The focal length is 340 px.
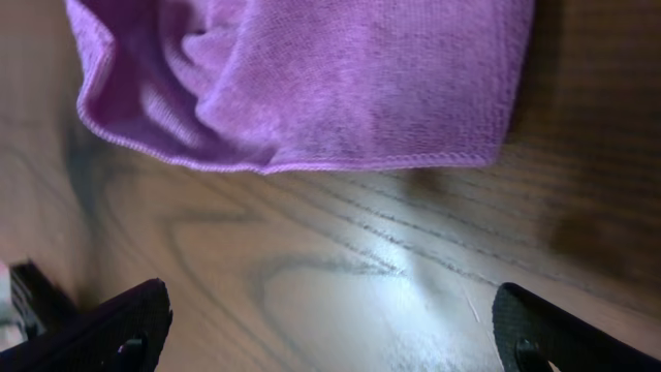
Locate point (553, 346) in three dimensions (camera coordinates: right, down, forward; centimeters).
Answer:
(4.8, 3.4, 7.0)

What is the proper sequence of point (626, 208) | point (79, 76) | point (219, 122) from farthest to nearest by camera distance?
point (79, 76) → point (219, 122) → point (626, 208)

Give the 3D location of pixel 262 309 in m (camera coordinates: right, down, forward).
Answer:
(-0.038, 0.073, 0.195)

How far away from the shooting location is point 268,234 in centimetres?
18.6

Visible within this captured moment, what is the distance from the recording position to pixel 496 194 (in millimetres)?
118

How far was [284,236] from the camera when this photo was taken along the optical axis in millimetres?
179

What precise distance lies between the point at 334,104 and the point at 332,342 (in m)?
0.116

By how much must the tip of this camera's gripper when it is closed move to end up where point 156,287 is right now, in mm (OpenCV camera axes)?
(-46, -7, -5)

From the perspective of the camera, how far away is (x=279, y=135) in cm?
16.7

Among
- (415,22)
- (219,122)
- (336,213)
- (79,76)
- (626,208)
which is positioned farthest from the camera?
(79,76)

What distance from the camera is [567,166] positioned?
0.106 m

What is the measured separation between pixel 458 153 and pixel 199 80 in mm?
149

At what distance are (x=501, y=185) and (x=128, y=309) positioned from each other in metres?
0.118

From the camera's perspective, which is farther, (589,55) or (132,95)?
(132,95)

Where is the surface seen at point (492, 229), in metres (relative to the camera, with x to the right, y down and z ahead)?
(0.059, 0.016, 0.120)

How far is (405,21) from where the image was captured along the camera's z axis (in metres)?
0.121

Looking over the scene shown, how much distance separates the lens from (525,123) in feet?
0.364

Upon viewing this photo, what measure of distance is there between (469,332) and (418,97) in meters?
0.091

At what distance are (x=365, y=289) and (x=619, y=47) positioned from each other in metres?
0.125

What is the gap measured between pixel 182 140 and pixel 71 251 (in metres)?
0.284

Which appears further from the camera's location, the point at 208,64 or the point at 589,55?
the point at 208,64

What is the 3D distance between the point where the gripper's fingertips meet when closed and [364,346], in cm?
7.7

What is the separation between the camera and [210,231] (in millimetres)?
217

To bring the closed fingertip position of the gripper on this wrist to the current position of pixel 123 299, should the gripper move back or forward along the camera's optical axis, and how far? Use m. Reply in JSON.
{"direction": "back", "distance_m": 0.018}

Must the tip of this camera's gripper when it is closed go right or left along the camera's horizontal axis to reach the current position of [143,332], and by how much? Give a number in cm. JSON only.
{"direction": "left", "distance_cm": 4.6}

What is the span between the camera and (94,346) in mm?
67

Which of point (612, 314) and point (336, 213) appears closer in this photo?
point (612, 314)
